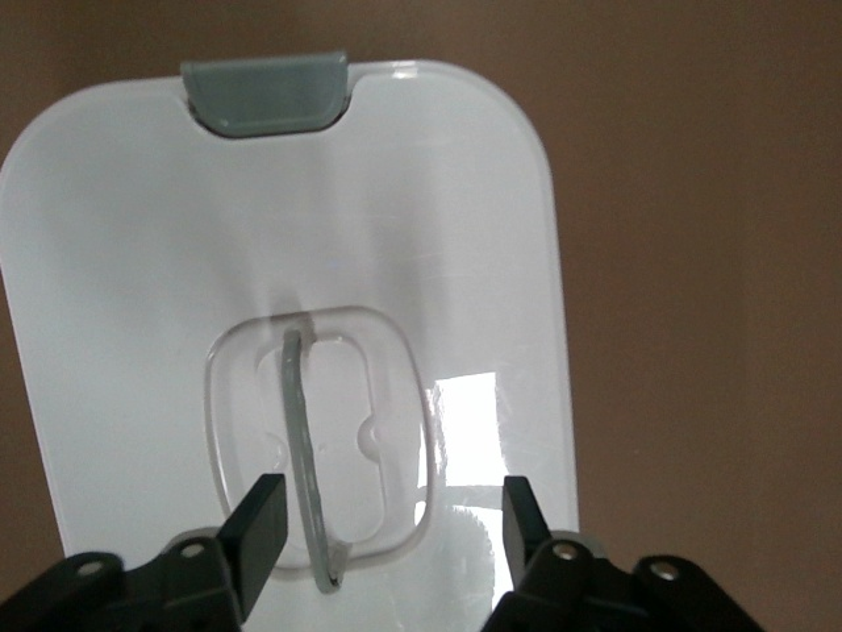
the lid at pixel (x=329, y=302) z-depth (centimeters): 22.0
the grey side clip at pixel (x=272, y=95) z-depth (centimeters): 20.1
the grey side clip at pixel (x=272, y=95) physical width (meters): 0.028
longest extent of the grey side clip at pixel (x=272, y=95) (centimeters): 6.2
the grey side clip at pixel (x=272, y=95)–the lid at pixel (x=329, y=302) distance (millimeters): 86
